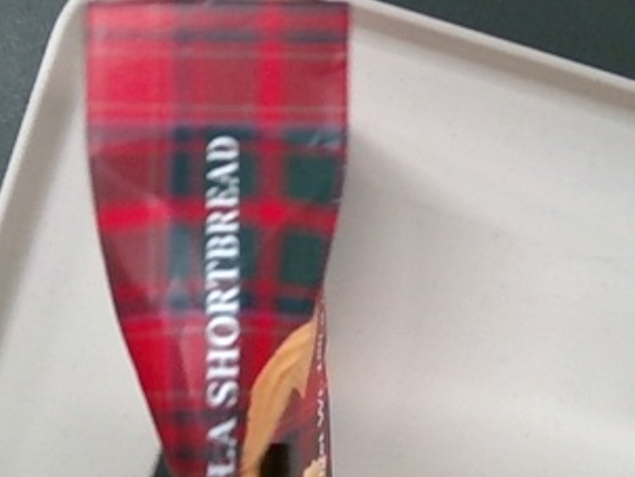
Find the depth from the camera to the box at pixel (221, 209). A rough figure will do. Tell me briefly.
I'd say 12 cm.
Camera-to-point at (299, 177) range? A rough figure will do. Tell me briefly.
Depth: 12 cm.
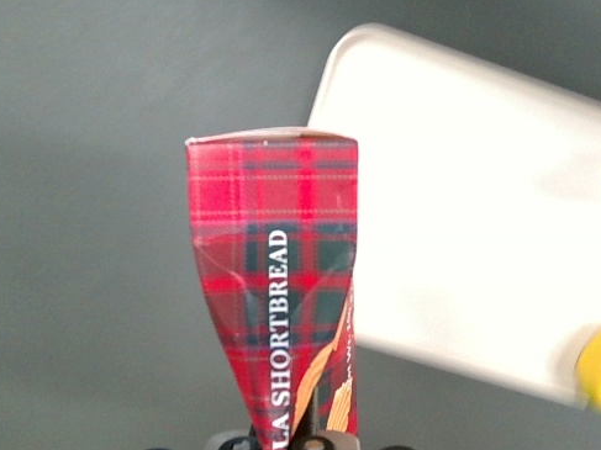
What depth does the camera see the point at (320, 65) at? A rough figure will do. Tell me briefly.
Looks like 42 cm.
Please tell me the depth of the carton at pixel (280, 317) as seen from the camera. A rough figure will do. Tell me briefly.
The depth is 11 cm.
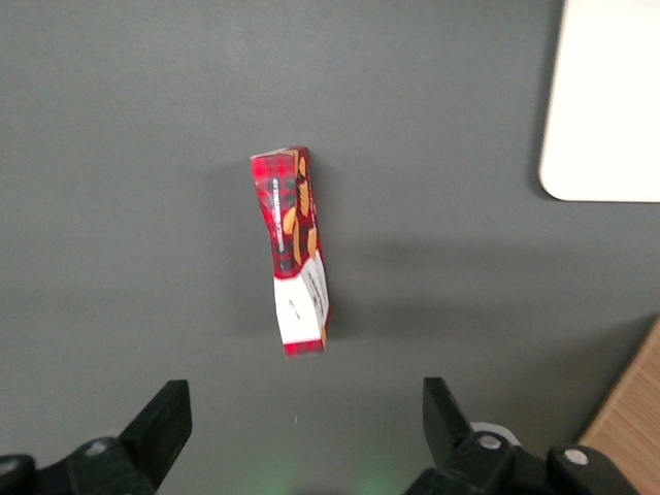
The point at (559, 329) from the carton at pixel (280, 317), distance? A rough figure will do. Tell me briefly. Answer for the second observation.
The distance is about 43 cm.
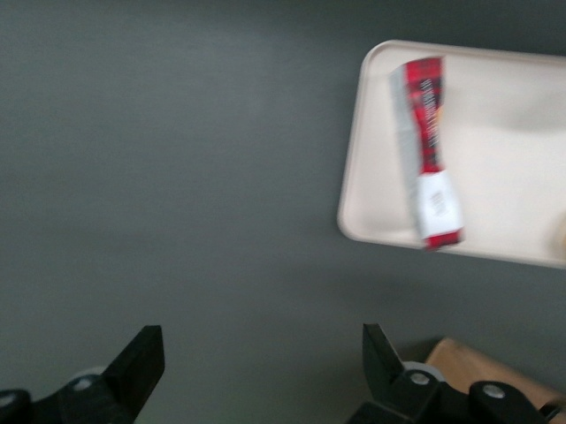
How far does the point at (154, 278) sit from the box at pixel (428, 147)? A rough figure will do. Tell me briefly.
The distance is about 44 cm.
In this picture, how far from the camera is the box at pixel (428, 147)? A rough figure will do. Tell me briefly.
Somewhere near 37 cm.
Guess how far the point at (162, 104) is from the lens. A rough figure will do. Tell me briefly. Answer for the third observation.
It's roughly 46 cm from the lens.
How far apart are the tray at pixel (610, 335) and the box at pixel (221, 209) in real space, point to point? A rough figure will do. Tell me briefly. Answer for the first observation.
It's about 15 cm.
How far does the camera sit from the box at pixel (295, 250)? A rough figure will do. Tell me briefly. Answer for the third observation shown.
Approximately 42 cm.
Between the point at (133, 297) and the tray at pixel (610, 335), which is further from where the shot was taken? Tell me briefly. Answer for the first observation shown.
Farther: the tray at pixel (610, 335)
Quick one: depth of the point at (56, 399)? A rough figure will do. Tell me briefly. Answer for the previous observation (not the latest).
Around 57 cm.
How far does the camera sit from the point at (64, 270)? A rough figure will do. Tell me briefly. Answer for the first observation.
Depth: 22 cm.
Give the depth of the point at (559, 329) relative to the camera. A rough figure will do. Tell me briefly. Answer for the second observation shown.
The point at (559, 329) sits about 45 cm away.
